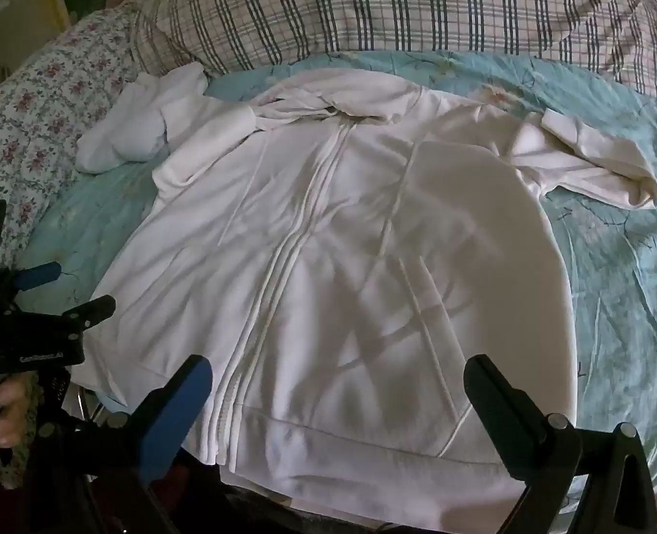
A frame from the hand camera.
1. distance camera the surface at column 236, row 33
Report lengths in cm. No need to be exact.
Roughly 53 cm.
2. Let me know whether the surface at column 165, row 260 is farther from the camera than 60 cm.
No.
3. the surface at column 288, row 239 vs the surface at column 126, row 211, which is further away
The surface at column 126, row 211.
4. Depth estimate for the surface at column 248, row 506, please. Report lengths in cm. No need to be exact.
Roughly 35 cm.
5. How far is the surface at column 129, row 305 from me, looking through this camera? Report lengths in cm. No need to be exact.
Roughly 29 cm.
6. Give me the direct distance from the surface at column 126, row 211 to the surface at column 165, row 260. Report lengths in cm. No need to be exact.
Roughly 22 cm.
